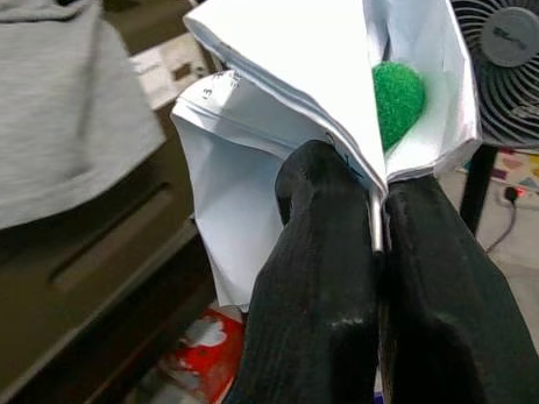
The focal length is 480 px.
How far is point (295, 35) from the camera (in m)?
0.087
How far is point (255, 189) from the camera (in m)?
0.127
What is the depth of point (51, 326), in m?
0.347
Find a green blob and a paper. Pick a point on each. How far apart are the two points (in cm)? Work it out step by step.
Green blob: pixel (398, 84), depth: about 9.6 cm
Paper: pixel (303, 26), depth: about 8.8 cm
Offset across the image: about 2.1 cm
Depth offset = 9.6 - 8.8 = 0.8 cm
Distance = sqrt(offset across the image^2 + depth offset^2) = sqrt(2.1^2 + 0.8^2) = 2.2 cm
